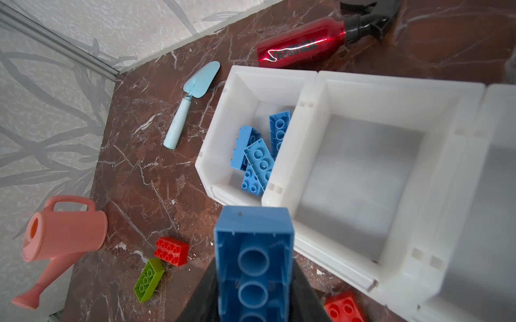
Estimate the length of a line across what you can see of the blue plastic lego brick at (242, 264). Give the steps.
Real size ≈ 3.0 cm
Edges: (216, 264), (292, 264)
Size in the image = 292 − 216 = 76 px
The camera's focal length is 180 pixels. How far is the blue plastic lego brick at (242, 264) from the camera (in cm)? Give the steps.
Depth = focal length × real size / size in the image = 180 × 3.0 / 76 = 7.1 cm
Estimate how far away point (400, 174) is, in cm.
20.0
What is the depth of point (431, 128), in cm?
17.9
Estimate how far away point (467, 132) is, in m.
0.13
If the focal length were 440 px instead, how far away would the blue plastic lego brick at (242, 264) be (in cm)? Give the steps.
Depth = focal length × real size / size in the image = 440 × 3.0 / 76 = 17.4 cm
